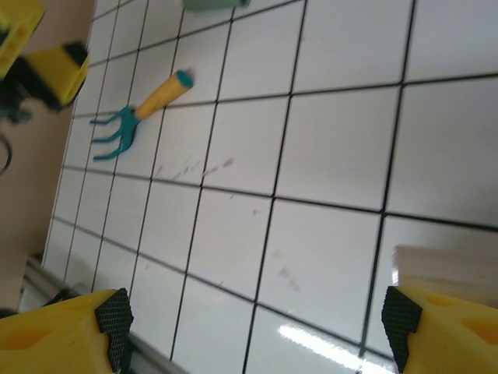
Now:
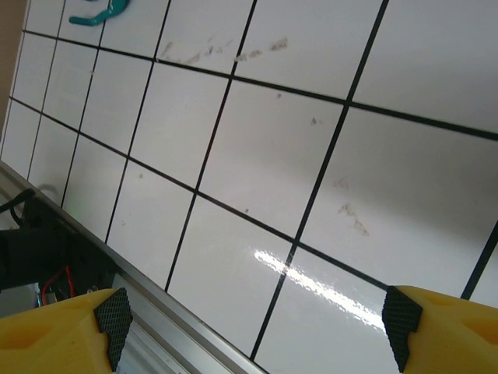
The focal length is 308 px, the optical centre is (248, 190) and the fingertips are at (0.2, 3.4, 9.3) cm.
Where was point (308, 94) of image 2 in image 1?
[249, 194]
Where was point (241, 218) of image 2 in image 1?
[218, 290]
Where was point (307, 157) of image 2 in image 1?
[254, 237]
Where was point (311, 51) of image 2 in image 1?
[247, 164]
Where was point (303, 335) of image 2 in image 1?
out of view
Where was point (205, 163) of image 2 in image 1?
[191, 249]
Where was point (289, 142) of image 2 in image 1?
[242, 229]
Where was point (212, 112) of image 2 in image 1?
[191, 213]
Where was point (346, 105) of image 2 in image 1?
[273, 198]
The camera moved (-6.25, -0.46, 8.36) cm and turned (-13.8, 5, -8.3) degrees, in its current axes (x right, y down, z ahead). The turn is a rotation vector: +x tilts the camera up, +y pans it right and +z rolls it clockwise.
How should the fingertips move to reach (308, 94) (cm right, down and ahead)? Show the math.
Match in image 1: (249, 194)
Lens distortion: small
Corrected for the turn = (249, 194) rotated by (13.8, -5, 8.3) degrees = (227, 117)
Shift in x = 227 - 308 = -81 px
Pixels from centre = 227 - 248 = -21 px
Depth = (focal length × move right - pixels from centre × move ahead) / shift = (308 × (-6.25) - (-21) × 8.36) / (-81) = (-1925 - (-175.56)) / (-81) = -1749.44 / (-81) = 21.6 cm
Right of the camera = (x - centre x) × depth / focal length = (308 - 248) × 21.6 / 308 = 4.2 cm
Down from the camera = (y - centre y) × depth / focal length = (94 - 190) × 21.6 / 308 = -6.7 cm
Offset = (right, down, depth) - fingertips = (4.2, -6.7, 21.6) - (0.2, 3.4, 9.3) = (4.0, -10.1, 12.3) cm
If I closed now, would that point be between the fingertips? no
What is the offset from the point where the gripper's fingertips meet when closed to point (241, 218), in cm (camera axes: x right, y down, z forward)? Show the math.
Match in image 1: (218, 290)
Lens distortion: small
Corrected for the turn = (218, 290) rotated by (13.8, -5, 8.3) degrees = (184, 207)
Shift in x = 184 - 241 = -57 px
Pixels from centre = 184 - 248 = -64 px
Depth = (focal length × move right - pixels from centre × move ahead) / shift = (308 × (-6.25) - (-64) × 8.36) / (-57) = (-1925 - (-535.04)) / (-57) = -1389.96 / (-57) = 24.4 cm
Right of the camera = (x - centre x) × depth / focal length = (241 - 248) × 24.4 / 308 = -0.6 cm
Down from the camera = (y - centre y) × depth / focal length = (218 - 190) × 24.4 / 308 = 2.2 cm
Offset = (right, down, depth) - fingertips = (-0.6, 2.2, 24.4) - (0.2, 3.4, 9.3) = (-0.8, -1.2, 15.1) cm
If I closed now, would that point be between the fingertips? no
